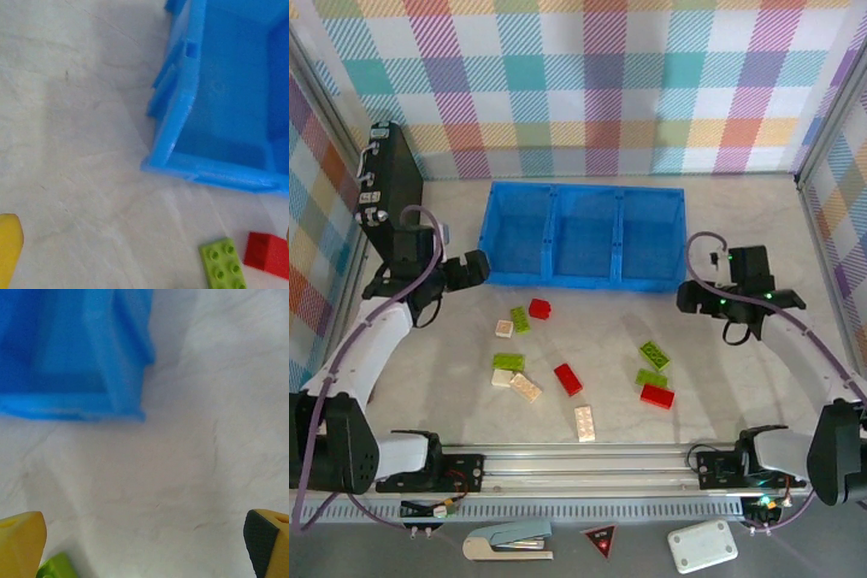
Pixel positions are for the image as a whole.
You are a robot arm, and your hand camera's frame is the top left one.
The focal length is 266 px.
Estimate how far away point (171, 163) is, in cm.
19.9
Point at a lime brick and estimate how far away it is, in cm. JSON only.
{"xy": [223, 265], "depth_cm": 23.3}
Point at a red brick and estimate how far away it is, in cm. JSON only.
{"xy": [271, 255], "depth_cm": 22.5}
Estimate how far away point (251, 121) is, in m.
0.29
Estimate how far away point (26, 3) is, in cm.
27.0
